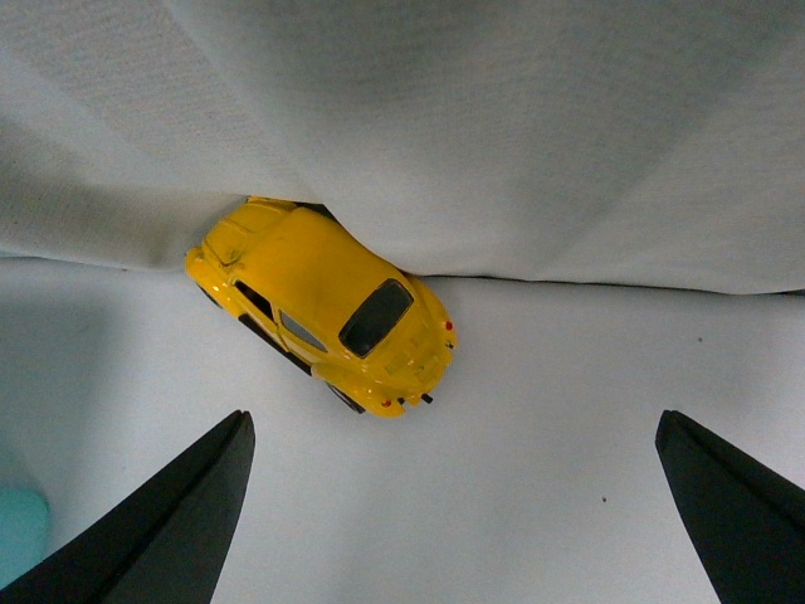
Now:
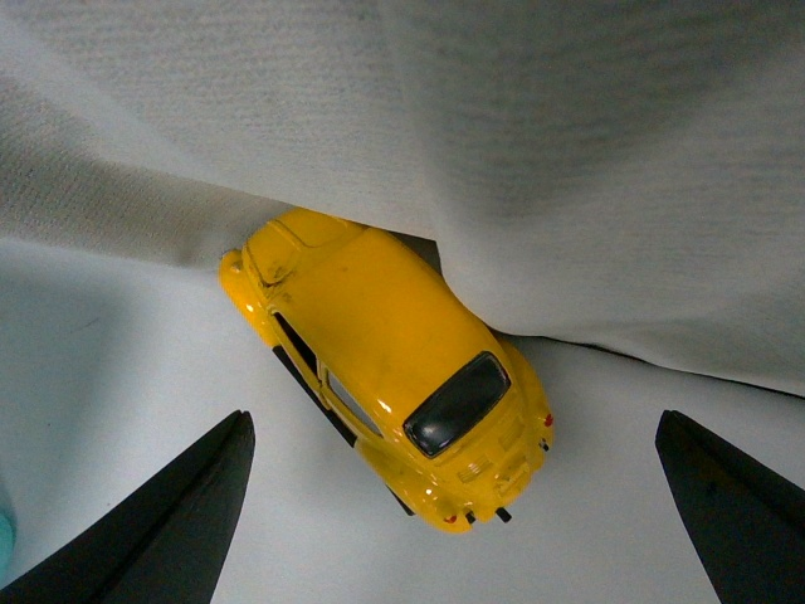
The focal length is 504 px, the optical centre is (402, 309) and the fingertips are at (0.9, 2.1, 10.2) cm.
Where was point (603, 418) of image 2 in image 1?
[495, 325]
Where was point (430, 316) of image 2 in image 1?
[347, 259]
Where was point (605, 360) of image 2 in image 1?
[492, 285]
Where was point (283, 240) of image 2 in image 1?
[233, 231]
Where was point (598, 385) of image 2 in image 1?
[489, 303]
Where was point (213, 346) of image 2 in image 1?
[190, 328]
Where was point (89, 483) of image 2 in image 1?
[105, 456]
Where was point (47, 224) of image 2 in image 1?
[53, 235]
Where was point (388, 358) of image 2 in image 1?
[320, 291]
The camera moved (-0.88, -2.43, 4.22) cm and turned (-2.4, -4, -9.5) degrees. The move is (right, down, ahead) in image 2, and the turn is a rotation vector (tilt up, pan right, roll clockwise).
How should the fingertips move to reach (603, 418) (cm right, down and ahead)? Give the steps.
Same point in image 1: (495, 325)
Lens distortion: small
With the camera's turn undone = (495, 325) rotated by (2.4, 4, 9.5) degrees = (529, 322)
Parallax in y = 322 - 418 = -96 px
Pixels from centre = 322 - 309 = 13 px
Depth = (focal length × move down - pixels from centre × move ahead) / parallax = (504 × (-2.43) - 13 × 4.22) / (-96) = (-1224.72 - 54.86) / (-96) = -1279.58 / (-96) = 13.3 cm
Right of the camera = (x - centre x) × depth / focal length = (603 - 402) × 13.3 / 504 = 5.3 cm
Down from the camera = (y - centre y) × depth / focal length = (418 - 309) × 13.3 / 504 = 2.9 cm
Offset = (right, down, depth) - fingertips = (5.3, 2.9, 13.3) - (0.9, 2.1, 10.2) = (4.4, 0.8, 3.1) cm
Would closing now pinch that exact spot? no
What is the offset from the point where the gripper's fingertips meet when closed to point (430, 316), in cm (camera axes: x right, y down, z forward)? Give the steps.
Same point in image 1: (347, 259)
Lens distortion: small
With the camera's turn undone = (347, 259) rotated by (2.4, 4, 9.5) degrees = (393, 232)
Parallax in y = 232 - 316 = -84 px
Pixels from centre = 232 - 309 = -77 px
Depth = (focal length × move down - pixels from centre × move ahead) / parallax = (504 × (-2.43) - (-77) × 4.22) / (-84) = (-1224.72 - (-324.94)) / (-84) = -899.78 / (-84) = 10.7 cm
Right of the camera = (x - centre x) × depth / focal length = (430 - 402) × 10.7 / 504 = 0.6 cm
Down from the camera = (y - centre y) × depth / focal length = (316 - 309) × 10.7 / 504 = 0.1 cm
Offset = (right, down, depth) - fingertips = (0.6, 0.1, 10.7) - (0.9, 2.1, 10.2) = (-0.3, -2.0, 0.5) cm
Would closing now pinch that exact spot? maybe
